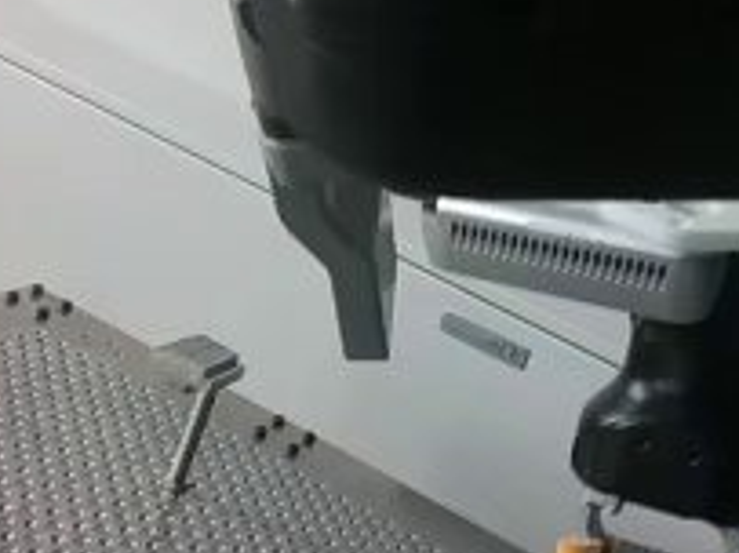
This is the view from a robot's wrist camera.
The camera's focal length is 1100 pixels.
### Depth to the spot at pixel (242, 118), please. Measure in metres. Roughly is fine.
1.57 metres, roughly.

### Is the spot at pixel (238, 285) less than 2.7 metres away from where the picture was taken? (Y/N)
Y

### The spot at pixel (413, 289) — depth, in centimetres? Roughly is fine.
It's roughly 135 centimetres from the lens.

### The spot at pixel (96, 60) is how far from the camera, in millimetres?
Close to 1607 millimetres.

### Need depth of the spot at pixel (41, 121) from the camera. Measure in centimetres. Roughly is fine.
Looks like 152 centimetres.

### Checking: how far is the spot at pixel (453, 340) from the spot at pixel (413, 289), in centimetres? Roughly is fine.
About 8 centimetres apart.

